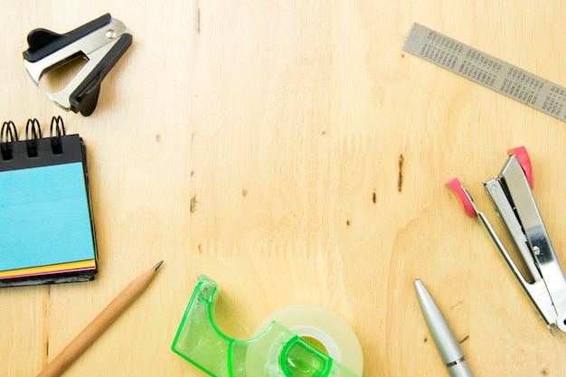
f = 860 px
Query: Estimate the camera's range to the black spiral binding at <33, 136>. Report lengths in cm.
Result: 44.3
